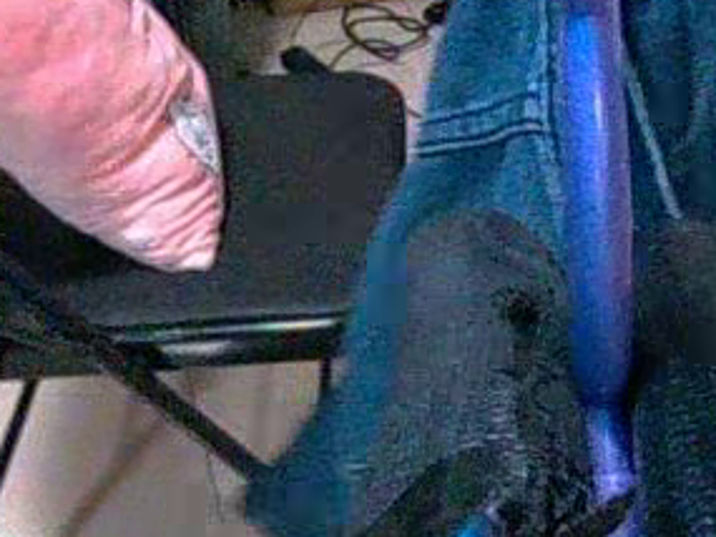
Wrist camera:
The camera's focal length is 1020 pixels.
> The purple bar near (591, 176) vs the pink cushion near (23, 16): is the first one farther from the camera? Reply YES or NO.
NO
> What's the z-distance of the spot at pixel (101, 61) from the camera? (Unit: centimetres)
73.5 cm
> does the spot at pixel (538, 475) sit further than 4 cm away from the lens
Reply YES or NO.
YES
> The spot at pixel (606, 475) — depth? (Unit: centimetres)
7.1 cm
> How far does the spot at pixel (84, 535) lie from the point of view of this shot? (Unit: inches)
43.4 in
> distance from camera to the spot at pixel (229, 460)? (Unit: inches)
33.7 in
